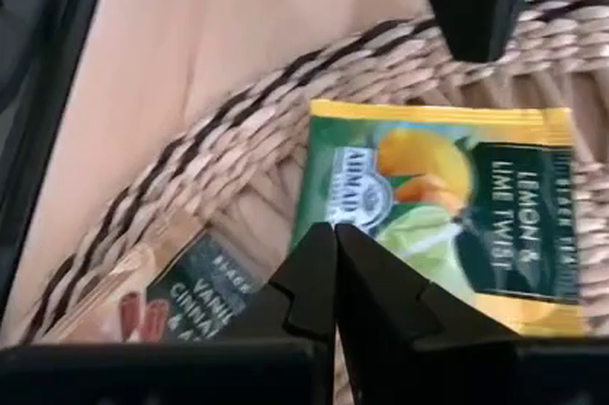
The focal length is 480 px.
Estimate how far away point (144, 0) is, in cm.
19.4
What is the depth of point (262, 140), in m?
0.148
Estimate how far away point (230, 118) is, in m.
0.156
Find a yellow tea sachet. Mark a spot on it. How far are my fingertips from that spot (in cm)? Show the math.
Where the fingertips would meet: pixel (338, 243), depth: about 10.9 cm
Yellow tea sachet: pixel (442, 176), depth: about 12.6 cm
Ahead = object depth - fingertip depth = 12.6 - 10.9 = 1.7 cm
Right of the fingertips: about 2.9 cm
Down from the fingertips: about -1.5 cm
Straight-line distance = sqrt(ahead^2 + right^2 + down^2) = sqrt(1.7^2 + 2.9^2 + (-1.5)^2) = 3.7 cm
